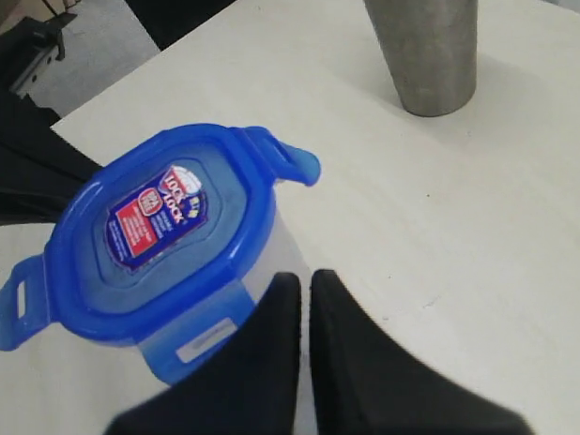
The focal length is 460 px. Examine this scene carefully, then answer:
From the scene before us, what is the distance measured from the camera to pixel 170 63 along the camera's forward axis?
58.7 centimetres

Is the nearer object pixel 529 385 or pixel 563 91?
pixel 529 385

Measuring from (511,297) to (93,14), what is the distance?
307.5 centimetres

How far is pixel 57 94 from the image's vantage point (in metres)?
2.276

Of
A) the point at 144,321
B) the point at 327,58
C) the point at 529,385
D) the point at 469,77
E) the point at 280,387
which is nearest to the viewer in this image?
the point at 280,387

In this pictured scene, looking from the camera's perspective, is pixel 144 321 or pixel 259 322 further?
pixel 144 321

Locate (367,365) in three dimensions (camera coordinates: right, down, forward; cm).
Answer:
(1.2, 2.3, 7.3)

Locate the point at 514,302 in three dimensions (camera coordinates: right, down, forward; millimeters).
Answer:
(130, 49, 272)

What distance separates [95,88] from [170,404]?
2.386m

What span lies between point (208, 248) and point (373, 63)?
357mm

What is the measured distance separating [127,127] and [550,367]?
467 millimetres

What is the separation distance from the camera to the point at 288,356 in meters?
0.077

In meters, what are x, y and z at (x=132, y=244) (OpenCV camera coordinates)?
(-0.052, 0.009, 0.153)

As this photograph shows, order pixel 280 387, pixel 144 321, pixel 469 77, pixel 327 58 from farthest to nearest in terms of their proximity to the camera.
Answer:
pixel 327 58
pixel 469 77
pixel 144 321
pixel 280 387

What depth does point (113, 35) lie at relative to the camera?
2.471 meters

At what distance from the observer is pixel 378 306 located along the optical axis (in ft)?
0.980

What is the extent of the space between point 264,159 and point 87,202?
7.0 centimetres

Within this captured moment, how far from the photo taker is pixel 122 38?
2.401 metres

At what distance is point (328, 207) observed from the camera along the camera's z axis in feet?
1.179

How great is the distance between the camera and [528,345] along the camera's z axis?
0.844ft

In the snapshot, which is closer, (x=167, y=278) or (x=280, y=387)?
(x=280, y=387)

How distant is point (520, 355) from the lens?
0.255 meters

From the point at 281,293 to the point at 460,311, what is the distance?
21.0 cm
